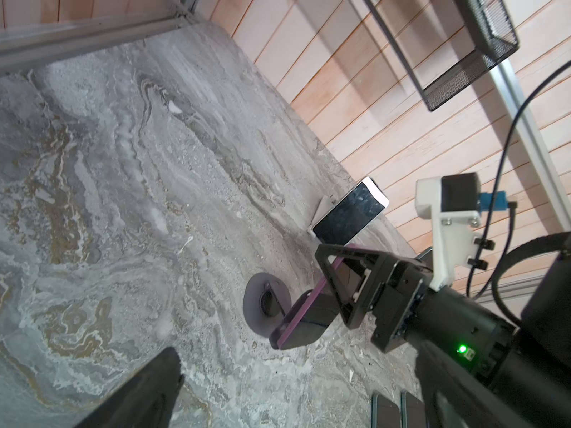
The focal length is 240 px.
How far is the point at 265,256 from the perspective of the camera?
0.376 m

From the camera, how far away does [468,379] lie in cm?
6.8

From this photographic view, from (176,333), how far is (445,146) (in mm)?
681

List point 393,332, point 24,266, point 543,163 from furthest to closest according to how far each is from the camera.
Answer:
point 543,163, point 24,266, point 393,332

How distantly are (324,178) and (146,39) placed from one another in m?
0.415

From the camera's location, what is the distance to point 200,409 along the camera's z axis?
9.49 inches

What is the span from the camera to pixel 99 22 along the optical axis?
1.351ft

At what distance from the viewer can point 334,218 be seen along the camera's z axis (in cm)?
45.1

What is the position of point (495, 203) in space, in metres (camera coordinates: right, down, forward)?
(0.162, -0.007, 0.178)

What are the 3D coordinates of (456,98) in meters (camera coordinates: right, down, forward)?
(0.386, -0.244, 0.530)

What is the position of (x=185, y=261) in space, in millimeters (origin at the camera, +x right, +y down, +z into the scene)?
(-119, 54, 295)

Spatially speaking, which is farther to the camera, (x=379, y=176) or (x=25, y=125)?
(x=379, y=176)

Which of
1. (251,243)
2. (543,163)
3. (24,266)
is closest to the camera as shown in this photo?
(24,266)

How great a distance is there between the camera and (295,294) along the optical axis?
0.384 m

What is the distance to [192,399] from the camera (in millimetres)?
241

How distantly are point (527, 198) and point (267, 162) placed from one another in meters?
0.701

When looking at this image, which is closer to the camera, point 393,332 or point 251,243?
point 393,332

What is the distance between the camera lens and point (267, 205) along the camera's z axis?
425 mm

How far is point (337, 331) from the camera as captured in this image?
41.0 cm

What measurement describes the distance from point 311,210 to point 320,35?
35.8 centimetres

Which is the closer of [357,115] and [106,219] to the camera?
[106,219]

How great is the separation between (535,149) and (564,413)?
0.590m

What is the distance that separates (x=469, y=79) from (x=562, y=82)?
0.893ft
